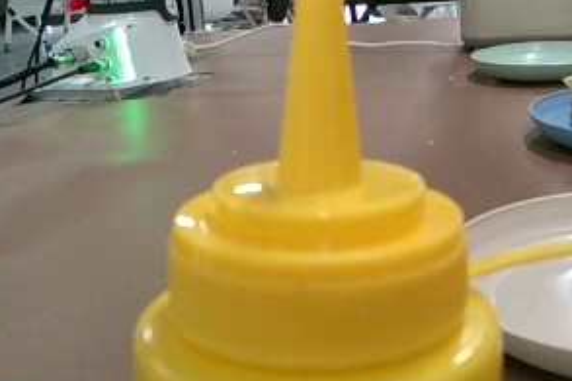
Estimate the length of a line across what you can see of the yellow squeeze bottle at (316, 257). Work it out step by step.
Physical span ≈ 3.8 cm
Edges: (168, 257), (467, 257)
Span in the image = 467 - 168 = 299 px
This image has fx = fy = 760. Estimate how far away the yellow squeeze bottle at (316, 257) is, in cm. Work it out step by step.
Depth = focal length * physical span / span in the image = 760 * 3.8 / 299 = 9.7 cm
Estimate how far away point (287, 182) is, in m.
0.095
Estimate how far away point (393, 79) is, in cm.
105.4
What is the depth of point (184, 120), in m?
0.886
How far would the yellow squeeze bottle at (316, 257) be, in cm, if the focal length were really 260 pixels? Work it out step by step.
Depth = focal length * physical span / span in the image = 260 * 3.8 / 299 = 3.3 cm
